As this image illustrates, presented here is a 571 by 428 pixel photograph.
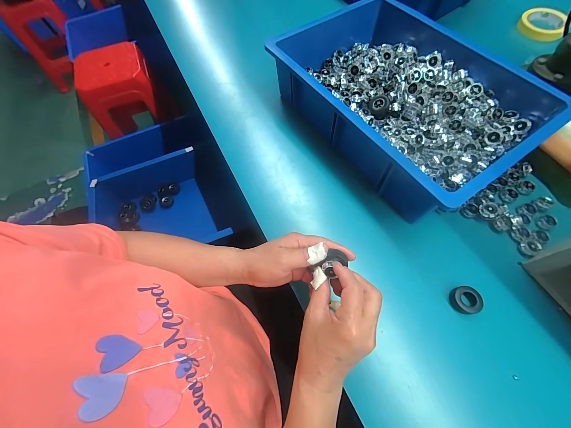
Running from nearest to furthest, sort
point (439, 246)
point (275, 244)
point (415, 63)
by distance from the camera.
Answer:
point (275, 244)
point (439, 246)
point (415, 63)

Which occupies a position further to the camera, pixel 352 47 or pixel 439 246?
pixel 352 47

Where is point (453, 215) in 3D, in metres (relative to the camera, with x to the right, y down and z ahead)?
(0.294, 0.003, 0.427)

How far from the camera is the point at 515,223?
15.96 inches

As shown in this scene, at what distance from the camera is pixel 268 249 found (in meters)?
0.31

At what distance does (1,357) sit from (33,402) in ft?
0.11

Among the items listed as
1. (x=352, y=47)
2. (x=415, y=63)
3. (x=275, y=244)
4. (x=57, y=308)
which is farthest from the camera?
(x=352, y=47)

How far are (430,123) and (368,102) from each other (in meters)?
0.13

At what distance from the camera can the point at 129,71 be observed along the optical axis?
116.5cm

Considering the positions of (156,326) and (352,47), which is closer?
(156,326)

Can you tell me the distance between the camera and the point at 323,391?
25.0 centimetres

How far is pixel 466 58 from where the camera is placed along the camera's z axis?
1.577 feet

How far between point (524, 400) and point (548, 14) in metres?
0.97

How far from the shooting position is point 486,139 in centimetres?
43.5

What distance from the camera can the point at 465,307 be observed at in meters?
0.35

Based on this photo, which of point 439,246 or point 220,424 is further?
point 439,246

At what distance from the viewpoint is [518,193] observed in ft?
1.45

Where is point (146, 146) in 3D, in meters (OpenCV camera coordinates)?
(-0.671, -0.326, 1.186)

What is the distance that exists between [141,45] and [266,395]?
2185mm

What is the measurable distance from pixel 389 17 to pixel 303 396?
0.73m

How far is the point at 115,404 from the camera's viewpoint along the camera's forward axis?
0.17 metres

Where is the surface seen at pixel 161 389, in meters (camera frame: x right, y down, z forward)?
(-0.100, 0.141, 0.197)

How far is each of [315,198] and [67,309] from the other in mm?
357
